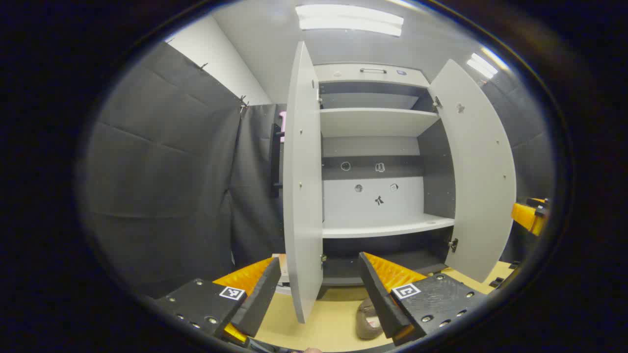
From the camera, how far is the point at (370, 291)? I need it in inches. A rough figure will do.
Relative to the camera, the point at (370, 291) sits at a depth of 4 inches.
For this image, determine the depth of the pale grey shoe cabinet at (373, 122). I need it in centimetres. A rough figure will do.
In this image, the depth of the pale grey shoe cabinet at (373, 122) is roughly 55 centimetres.
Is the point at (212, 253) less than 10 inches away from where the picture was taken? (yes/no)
No
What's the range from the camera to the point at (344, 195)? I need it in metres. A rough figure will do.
The distance from the camera to the point at (344, 195) is 0.71 metres.
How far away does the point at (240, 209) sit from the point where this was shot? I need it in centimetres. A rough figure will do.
Relative to the camera, the point at (240, 209) sits at a depth of 96 centimetres.
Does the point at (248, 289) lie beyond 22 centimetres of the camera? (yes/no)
No
